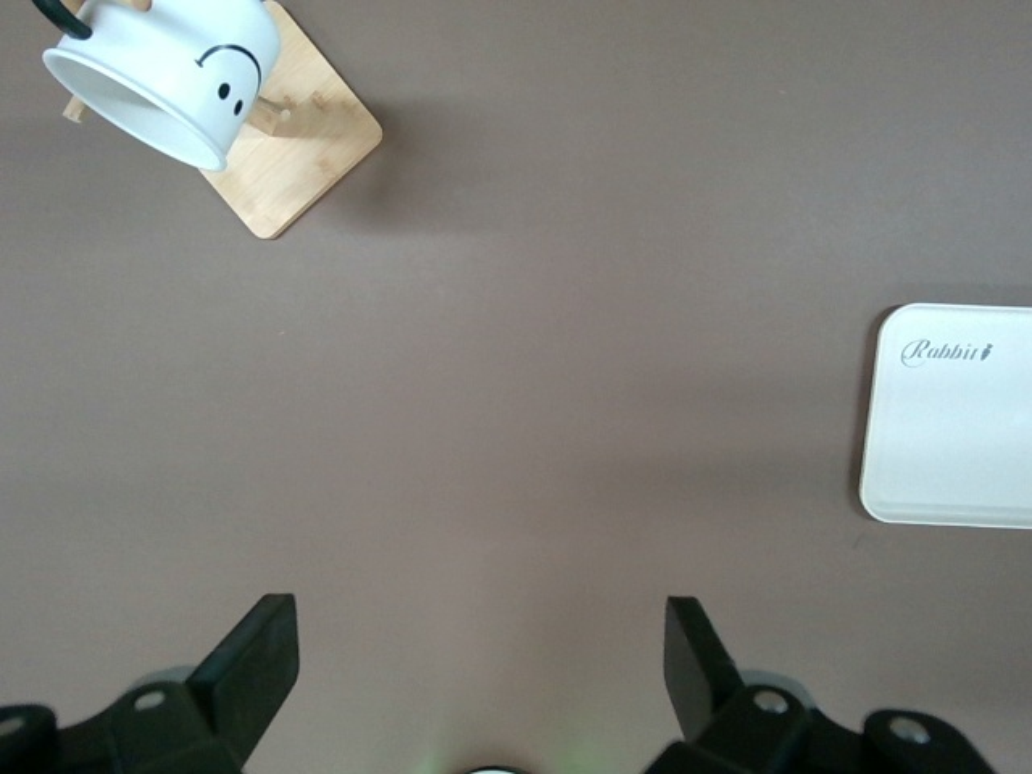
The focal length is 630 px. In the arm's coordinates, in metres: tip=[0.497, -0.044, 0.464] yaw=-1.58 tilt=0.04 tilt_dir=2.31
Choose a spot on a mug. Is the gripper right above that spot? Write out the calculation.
Mug: at (178, 71)
Spot straight below the gripper: (523, 403)
Error right in the picture ≈ -0.168 m
Error up in the picture ≈ 0.211 m
Picture right, in the arm's axes = (cos(yaw), sin(yaw)) = (cos(-1.58), sin(-1.58)) = (-0.009, -1.000)
Picture up, in the arm's axes = (-sin(yaw), cos(yaw)) = (1.000, -0.009)
Move = error right * picture right + error up * picture up = -0.168 * (-0.009, -1.000) + 0.211 * (1.000, -0.009) = (0.213, 0.166) m
New position = tip + move = (0.497, -0.044) + (0.213, 0.166) = (0.710, 0.122) m
Distance to move = sqrt(0.213^2 + 0.166^2) = 0.270 m
Lined up (within 0.02 m)? 0.270 >= 0.02, so no
